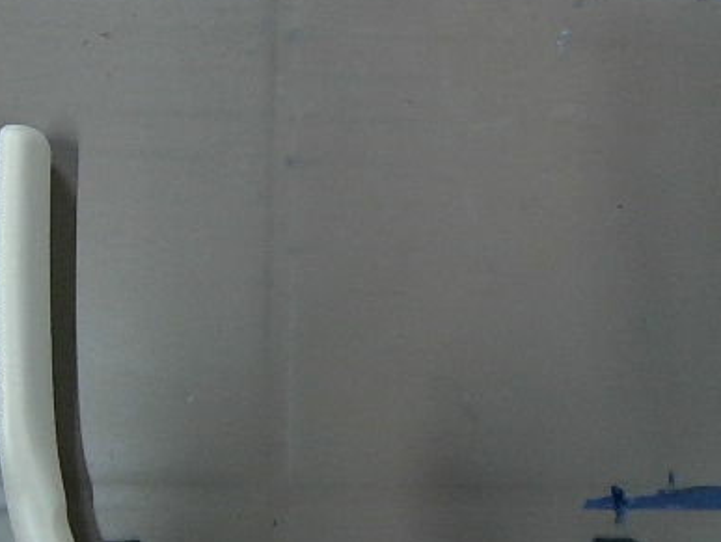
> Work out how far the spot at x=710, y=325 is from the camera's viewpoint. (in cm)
39.8 cm
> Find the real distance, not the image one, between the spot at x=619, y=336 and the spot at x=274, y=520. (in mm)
172 mm
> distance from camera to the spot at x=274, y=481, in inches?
14.5 in
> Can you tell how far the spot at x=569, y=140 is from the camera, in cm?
40.2 cm
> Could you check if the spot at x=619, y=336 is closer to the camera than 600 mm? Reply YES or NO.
YES
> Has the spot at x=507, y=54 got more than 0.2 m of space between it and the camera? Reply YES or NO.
YES
